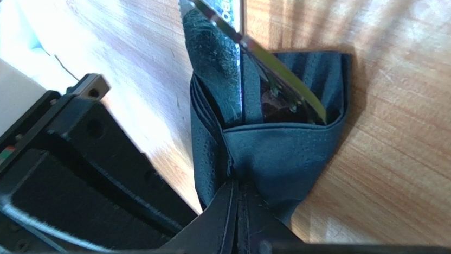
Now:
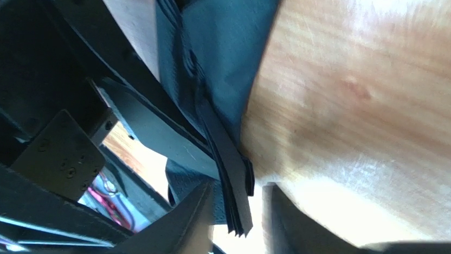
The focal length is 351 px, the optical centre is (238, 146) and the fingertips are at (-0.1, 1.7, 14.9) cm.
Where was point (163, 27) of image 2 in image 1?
[201, 133]
